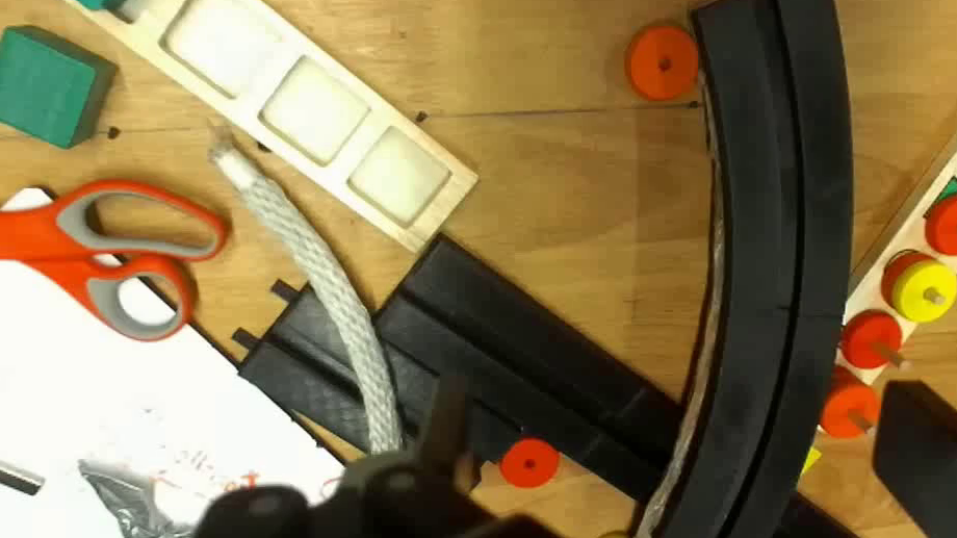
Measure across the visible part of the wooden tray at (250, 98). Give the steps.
Real span: about 5.4 cm
Edge pixels: (213, 106), (279, 16)
Apparent span = sqrt((279 - 213)^2 + (106 - 16)^2) = 112 px
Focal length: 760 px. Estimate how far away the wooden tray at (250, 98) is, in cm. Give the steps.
Distance from the camera = focal length * real span / apparent span = 760 * 5.4 / 112 = 36.6 cm
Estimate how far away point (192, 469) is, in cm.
42.8
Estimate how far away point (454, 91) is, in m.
0.388
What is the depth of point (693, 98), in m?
0.410
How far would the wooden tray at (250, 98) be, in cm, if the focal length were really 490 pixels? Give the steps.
Distance from the camera = focal length * real span / apparent span = 490 * 5.4 / 112 = 23.6 cm
